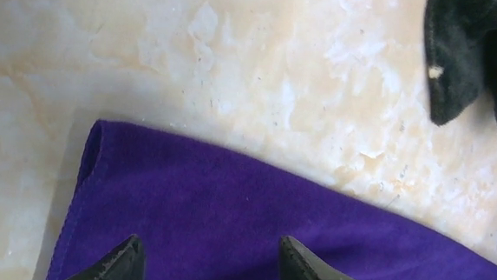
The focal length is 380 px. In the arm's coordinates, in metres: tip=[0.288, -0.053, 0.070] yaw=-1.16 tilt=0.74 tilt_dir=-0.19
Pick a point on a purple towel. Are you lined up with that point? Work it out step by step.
Purple towel: pixel (208, 203)
Spot straight below the gripper: (163, 208)
Gap right in the image ≈ 0.026 m
Gap up in the image ≈ 0.000 m
Image right, in the arm's axes = (cos(yaw), sin(yaw)) = (cos(-1.16), sin(-1.16)) = (0.399, -0.917)
Image up, in the arm's axes = (-sin(yaw), cos(yaw)) = (0.917, 0.399)
Move = gap right · image right + gap up · image up = 0.026 · (0.399, -0.917) + 0.000 · (0.917, 0.399) = (0.010, -0.024) m
Goal = tip + move = (0.288, -0.053) + (0.010, -0.024) = (0.298, -0.077) m
Length of the move = √(0.010² + (-0.024)²) = 0.026 m
Lined up (within 0.02 m)? 0.026 ≥ 0.02, so no
